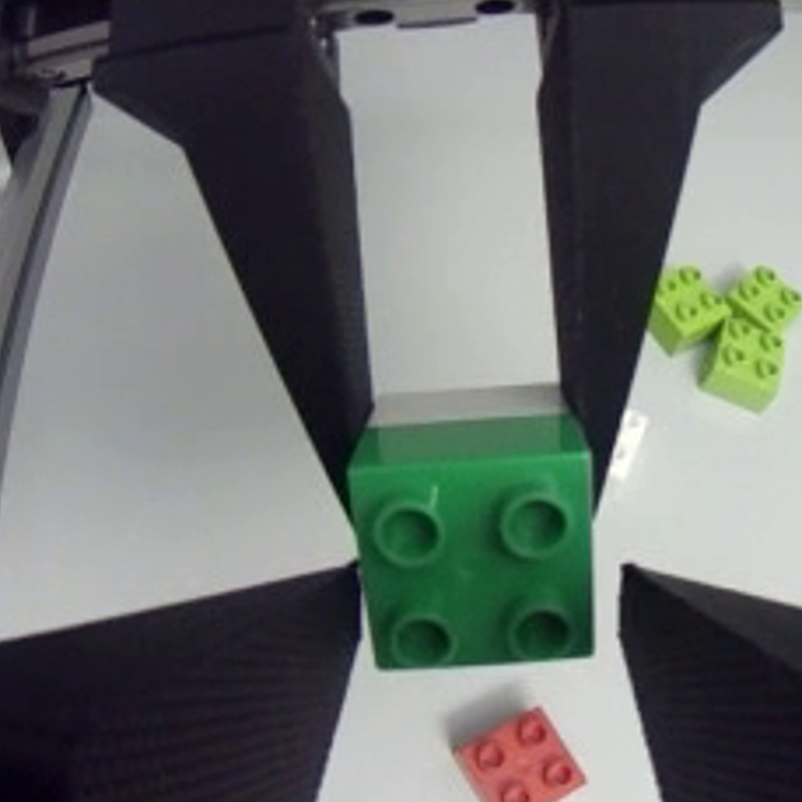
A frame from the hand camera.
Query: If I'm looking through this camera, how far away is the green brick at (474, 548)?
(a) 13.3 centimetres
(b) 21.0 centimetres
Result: a
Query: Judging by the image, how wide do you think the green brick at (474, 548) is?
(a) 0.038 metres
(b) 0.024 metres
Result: a
